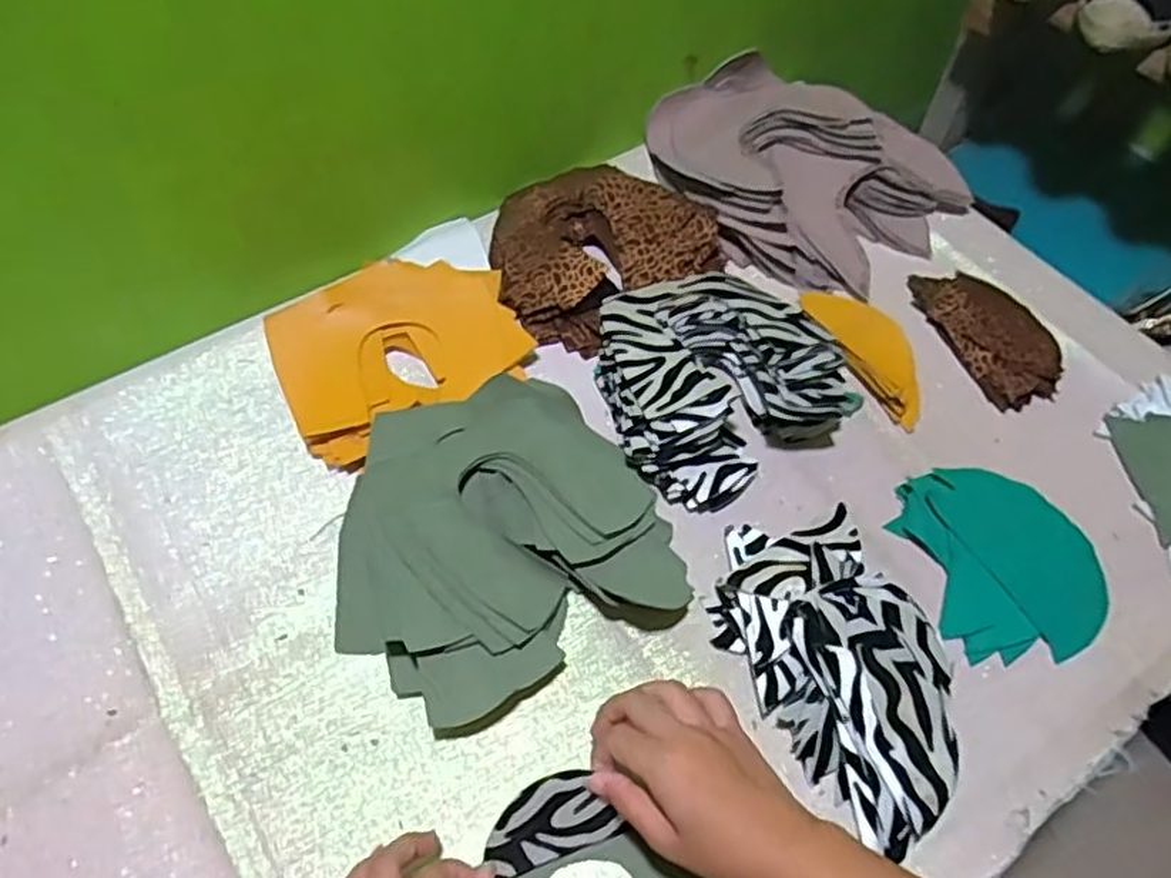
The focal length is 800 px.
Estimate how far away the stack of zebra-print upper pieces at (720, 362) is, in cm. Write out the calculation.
Edge pixels: (631, 466), (827, 330)
Actual span ≈ 18.0 cm
Apparent span = √((827 − 631)² + (466 − 330)²) = 239 px
Distance = focal length × actual span ÷ apparent span = 800 × 18.0 ÷ 239 = 60.3 cm
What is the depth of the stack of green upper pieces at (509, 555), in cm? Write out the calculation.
Edge pixels: (340, 653), (649, 484)
Actual span ≈ 23.4 cm
Apparent span = √((649 − 340)² + (653 − 484)²) = 352 px
Distance = focal length × actual span ÷ apparent span = 800 × 23.4 ÷ 352 = 53.2 cm
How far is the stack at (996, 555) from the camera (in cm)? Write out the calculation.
Edge pixels: (885, 529), (1081, 529)
Actual span ≈ 13.5 cm
Apparent span = 1081 − 885 = 196 px
Distance = focal length × actual span ÷ apparent span = 800 × 13.5 ÷ 196 = 55.1 cm
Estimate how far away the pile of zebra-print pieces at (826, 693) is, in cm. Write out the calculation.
Edge pixels: (729, 527), (938, 821)
Actual span ≈ 22.4 cm
Apparent span = √((938 − 729)² + (821 − 527)²) = 361 px
Distance = focal length × actual span ÷ apparent span = 800 × 22.4 ÷ 361 = 49.6 cm
